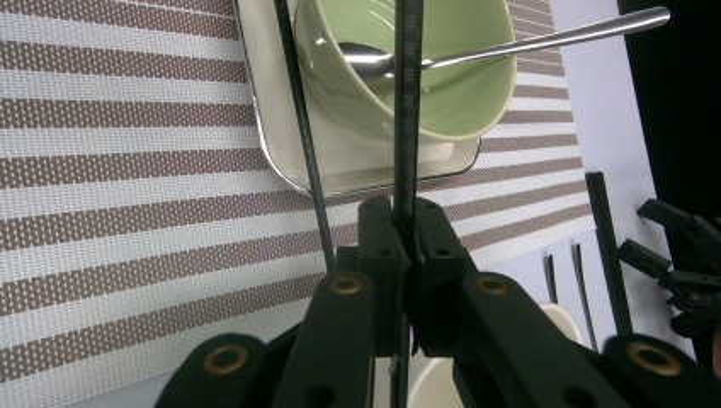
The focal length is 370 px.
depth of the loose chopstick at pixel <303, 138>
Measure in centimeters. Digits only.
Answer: 17.6
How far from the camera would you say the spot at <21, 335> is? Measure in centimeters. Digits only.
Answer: 13.2
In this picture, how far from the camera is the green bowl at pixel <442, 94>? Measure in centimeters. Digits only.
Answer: 22.5
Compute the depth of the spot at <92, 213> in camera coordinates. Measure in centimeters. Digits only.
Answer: 14.7
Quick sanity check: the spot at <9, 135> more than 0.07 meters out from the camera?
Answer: Yep.
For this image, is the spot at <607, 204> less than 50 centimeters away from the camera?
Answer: Yep.
